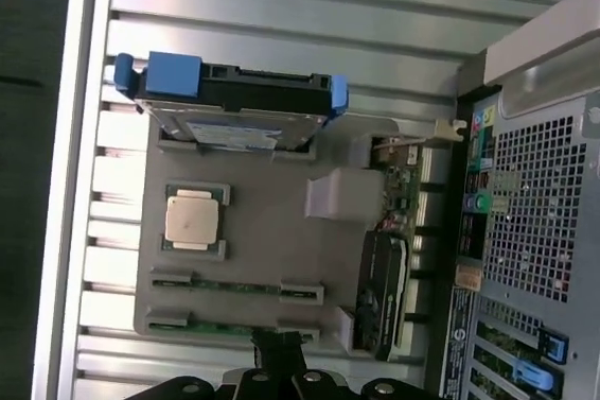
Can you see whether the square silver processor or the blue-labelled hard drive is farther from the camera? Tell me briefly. The square silver processor, by depth.
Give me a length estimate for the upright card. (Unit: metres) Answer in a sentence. That's around 0.091 metres.
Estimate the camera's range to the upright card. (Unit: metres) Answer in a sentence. The upright card sits about 0.298 metres away.
